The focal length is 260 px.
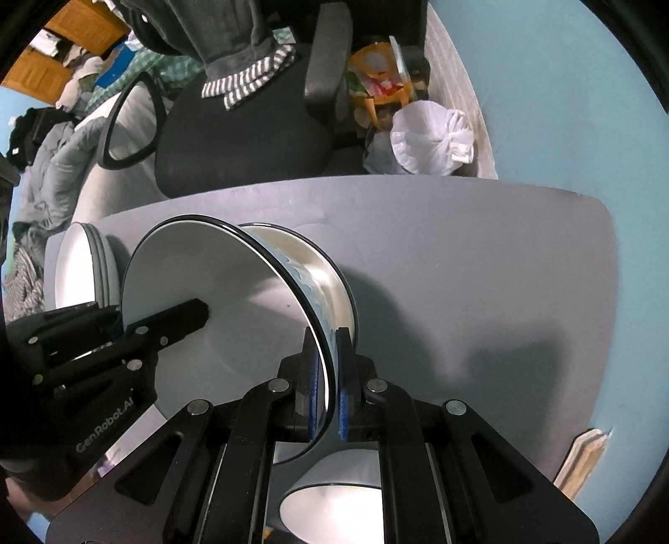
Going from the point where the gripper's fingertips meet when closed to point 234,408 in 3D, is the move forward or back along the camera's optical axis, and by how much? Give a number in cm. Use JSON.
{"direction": "back", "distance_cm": 6.1}

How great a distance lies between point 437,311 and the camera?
0.157m

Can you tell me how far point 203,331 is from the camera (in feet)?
0.446

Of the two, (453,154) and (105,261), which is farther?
(453,154)

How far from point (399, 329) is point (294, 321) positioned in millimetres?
73

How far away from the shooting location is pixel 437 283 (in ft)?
0.517

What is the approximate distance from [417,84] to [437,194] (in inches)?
32.79

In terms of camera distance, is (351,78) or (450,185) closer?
(450,185)

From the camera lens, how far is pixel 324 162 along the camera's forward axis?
0.422 metres

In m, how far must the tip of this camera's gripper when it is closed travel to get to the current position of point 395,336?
0.058

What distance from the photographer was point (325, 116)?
0.930ft

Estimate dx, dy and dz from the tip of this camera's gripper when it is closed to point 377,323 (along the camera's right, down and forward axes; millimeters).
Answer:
(34, -1, 37)

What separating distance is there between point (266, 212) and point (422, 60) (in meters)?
0.862

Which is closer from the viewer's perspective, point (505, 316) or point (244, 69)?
point (505, 316)

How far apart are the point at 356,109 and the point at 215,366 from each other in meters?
0.709

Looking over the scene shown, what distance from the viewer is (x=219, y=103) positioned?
44.9cm

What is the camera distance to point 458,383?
0.501 feet

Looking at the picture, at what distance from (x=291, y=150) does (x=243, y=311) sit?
14.03 inches

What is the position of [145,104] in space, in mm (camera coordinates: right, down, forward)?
(-720, -670, 687)

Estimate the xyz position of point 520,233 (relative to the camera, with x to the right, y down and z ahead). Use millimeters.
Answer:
(139, -27, 143)

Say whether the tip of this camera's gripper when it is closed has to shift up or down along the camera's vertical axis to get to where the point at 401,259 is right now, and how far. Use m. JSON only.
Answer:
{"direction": "up", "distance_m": 0.044}

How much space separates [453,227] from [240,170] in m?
0.401

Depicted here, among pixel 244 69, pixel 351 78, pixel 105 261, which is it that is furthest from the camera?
pixel 351 78

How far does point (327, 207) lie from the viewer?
17.5 cm

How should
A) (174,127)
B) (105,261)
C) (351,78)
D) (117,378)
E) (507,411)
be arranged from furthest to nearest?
(351,78) → (174,127) → (105,261) → (507,411) → (117,378)

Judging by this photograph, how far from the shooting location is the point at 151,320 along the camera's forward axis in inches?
4.04

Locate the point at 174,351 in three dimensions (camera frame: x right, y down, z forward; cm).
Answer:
(-8.4, 4.6, 12.3)
